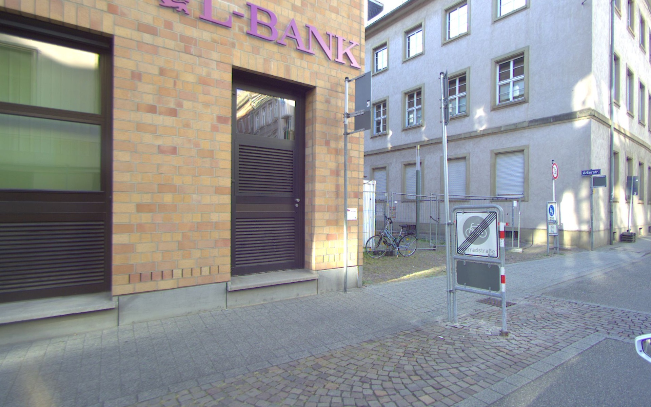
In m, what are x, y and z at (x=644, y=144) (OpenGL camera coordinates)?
(18.96, 3.54, -19.98)

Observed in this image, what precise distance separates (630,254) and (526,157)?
5.25 metres

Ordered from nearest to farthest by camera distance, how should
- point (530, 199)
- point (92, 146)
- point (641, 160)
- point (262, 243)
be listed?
point (92, 146), point (262, 243), point (530, 199), point (641, 160)

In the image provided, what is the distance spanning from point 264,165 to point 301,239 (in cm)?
146

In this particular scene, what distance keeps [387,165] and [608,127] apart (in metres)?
10.9

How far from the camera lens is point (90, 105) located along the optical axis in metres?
4.49

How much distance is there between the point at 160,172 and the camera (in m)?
4.49

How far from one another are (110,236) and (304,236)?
3.00 meters

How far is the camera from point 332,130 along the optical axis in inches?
240

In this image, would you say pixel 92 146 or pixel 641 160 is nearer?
pixel 92 146

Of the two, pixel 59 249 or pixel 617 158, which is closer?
pixel 59 249

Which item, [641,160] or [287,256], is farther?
[641,160]

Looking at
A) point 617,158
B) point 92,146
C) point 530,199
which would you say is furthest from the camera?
point 617,158

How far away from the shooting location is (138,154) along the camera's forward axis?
4318 mm

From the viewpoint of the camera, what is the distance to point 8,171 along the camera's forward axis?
4018mm

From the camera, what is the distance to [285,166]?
5.96 metres

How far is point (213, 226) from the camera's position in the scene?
4.86m

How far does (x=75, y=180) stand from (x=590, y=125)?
16.6 m

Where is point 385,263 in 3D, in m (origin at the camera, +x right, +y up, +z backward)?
(1.52, -1.47, -8.84)

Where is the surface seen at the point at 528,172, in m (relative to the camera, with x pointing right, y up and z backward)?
(8.82, 1.42, -14.70)

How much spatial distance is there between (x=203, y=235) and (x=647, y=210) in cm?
2770

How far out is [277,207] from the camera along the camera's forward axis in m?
5.91

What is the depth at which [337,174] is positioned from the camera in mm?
6191
